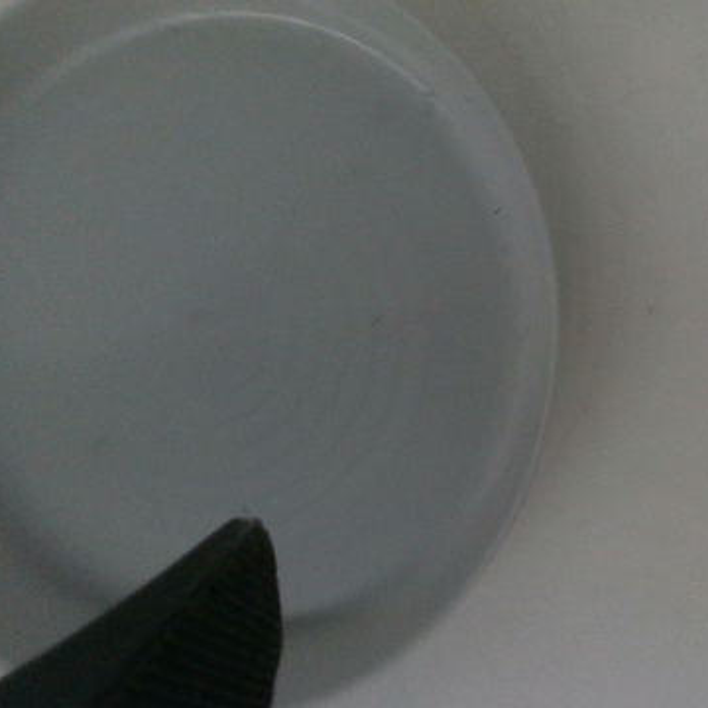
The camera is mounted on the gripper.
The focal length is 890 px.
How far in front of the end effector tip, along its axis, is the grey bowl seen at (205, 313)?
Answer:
121 mm.
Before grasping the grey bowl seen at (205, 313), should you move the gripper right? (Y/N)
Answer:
N.
